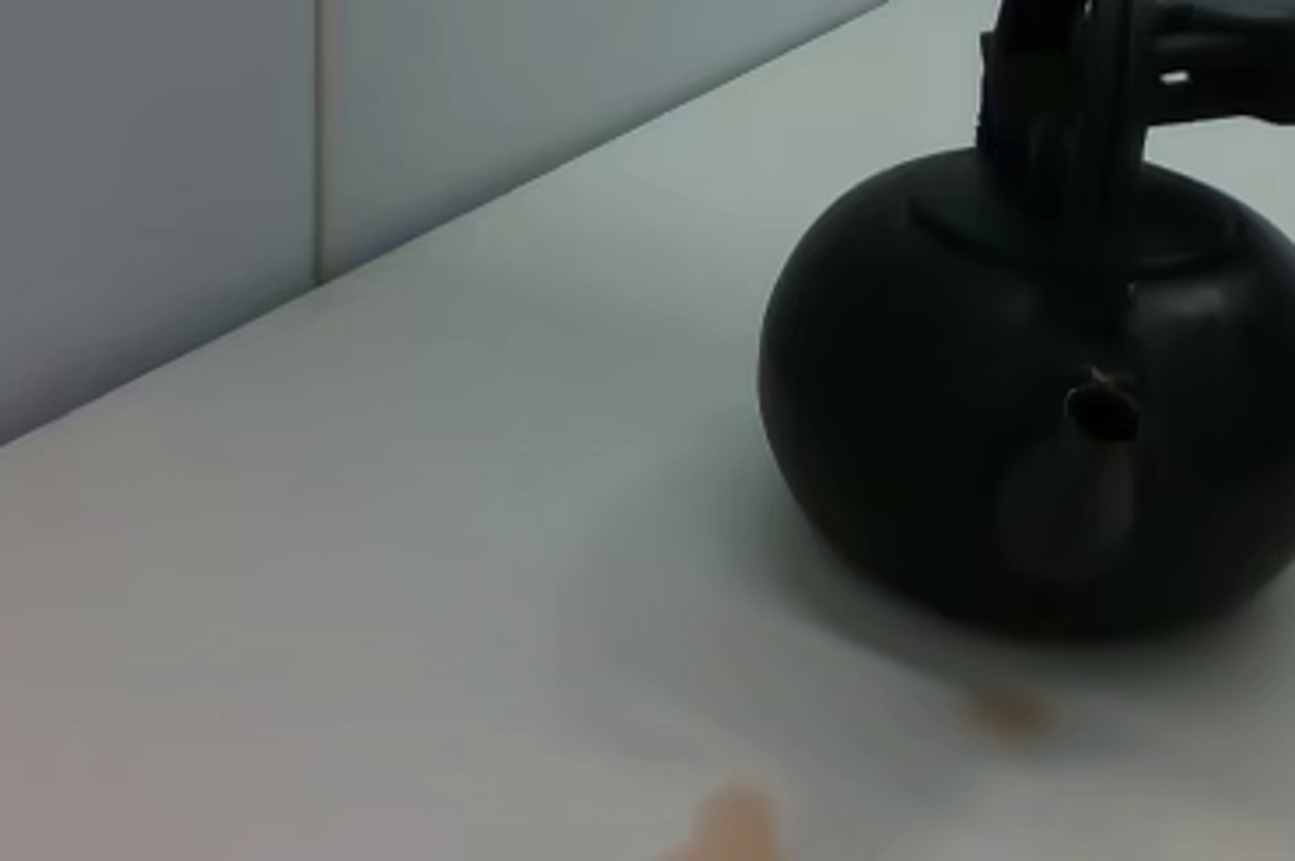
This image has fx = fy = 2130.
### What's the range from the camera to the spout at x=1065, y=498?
Estimated at 425 millimeters.

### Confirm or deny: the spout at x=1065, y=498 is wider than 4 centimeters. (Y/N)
N

